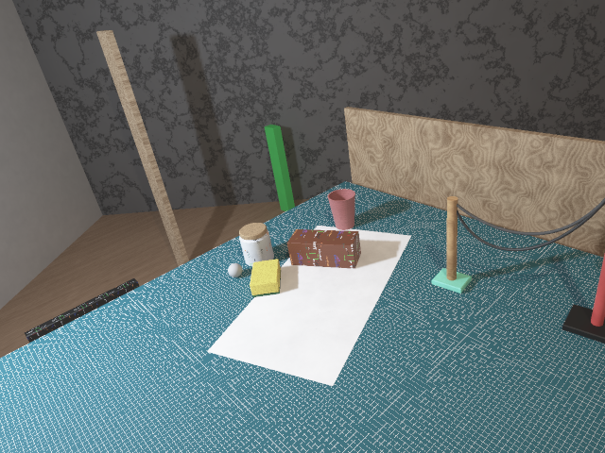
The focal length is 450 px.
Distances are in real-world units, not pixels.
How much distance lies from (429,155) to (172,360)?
97.3 cm

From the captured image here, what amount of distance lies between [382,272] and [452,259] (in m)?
0.200

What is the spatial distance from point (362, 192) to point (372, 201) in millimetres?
92

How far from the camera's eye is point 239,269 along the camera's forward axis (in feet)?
4.107

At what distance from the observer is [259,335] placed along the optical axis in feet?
3.416

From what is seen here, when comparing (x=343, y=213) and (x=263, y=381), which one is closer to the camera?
(x=263, y=381)

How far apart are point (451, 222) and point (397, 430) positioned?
0.466 m

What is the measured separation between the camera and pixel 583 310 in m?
0.919

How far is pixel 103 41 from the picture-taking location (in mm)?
2350

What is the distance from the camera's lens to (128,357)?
105.1 cm

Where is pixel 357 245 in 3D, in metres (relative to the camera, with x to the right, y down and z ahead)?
(0.154, 0.054, 1.233)

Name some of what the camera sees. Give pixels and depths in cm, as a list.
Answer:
- box [324, 248]: 121.1 cm
- cup [342, 208]: 135.8 cm
- sponge [266, 277]: 117.2 cm
- jar [255, 243]: 125.3 cm

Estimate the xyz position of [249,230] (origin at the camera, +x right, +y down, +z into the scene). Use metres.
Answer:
(-0.150, 0.012, 1.274)

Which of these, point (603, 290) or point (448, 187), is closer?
point (603, 290)

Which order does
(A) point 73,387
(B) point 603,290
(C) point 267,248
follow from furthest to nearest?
(C) point 267,248 > (A) point 73,387 > (B) point 603,290

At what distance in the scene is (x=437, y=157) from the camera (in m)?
1.411

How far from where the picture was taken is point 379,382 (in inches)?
34.08

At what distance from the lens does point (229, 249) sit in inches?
55.61
